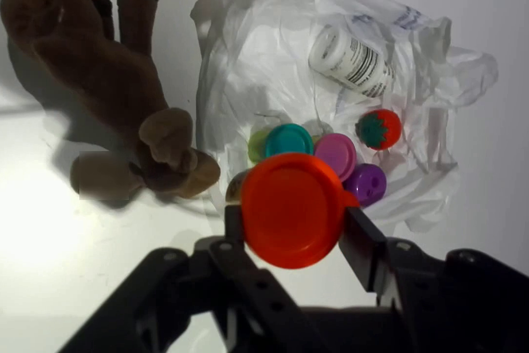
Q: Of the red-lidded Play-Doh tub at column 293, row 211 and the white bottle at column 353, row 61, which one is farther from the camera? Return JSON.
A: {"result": "white bottle"}
